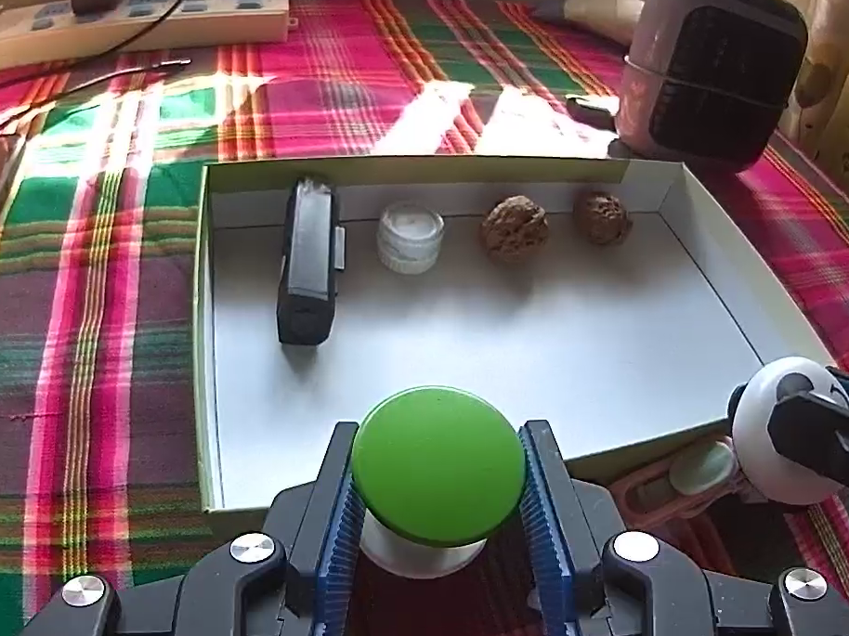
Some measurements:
[request] Test: the green-capped toy width greater than 7 cm? (Y/N)
[reply] N
[request] Tell me the distance from the viewpoint to the box. Report lengths in centimetres. Just the number.
[reply] 26.3
[request] What's the distance to the green-capped toy from the camera position, in centimetres? Just the number.
[reply] 10.1
